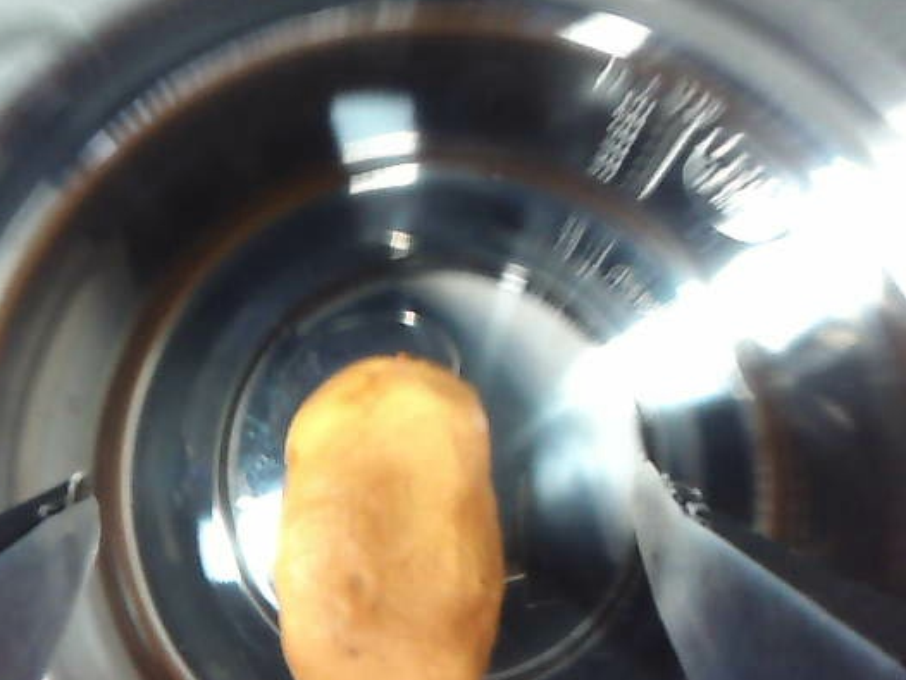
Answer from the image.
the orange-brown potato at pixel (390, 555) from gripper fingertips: 22 millimetres.
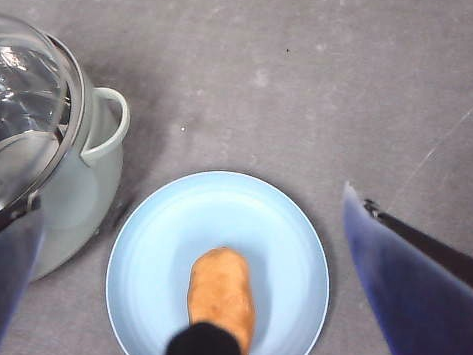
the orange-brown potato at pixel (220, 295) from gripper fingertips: 275 millimetres.
